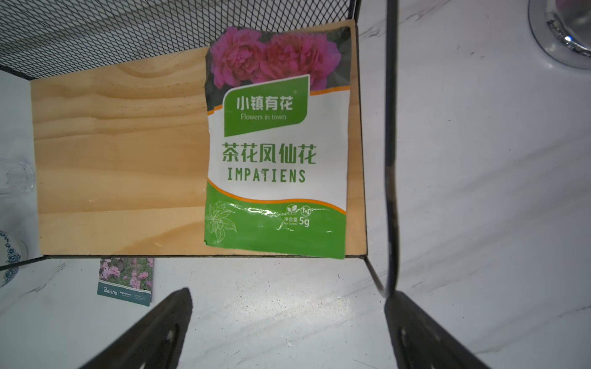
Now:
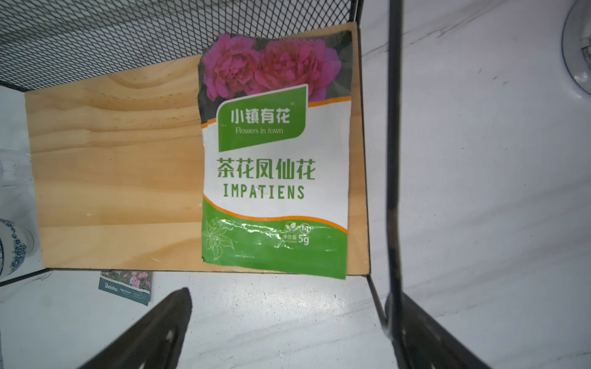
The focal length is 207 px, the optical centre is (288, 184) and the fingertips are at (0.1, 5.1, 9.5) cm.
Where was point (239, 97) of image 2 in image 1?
[244, 85]
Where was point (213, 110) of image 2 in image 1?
[220, 97]
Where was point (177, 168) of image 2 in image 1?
[182, 153]
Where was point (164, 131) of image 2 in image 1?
[170, 118]
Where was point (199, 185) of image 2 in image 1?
[203, 170]
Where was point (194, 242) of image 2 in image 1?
[197, 226]
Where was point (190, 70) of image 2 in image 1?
[197, 61]
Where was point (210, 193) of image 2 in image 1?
[214, 177]
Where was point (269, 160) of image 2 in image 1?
[272, 145]
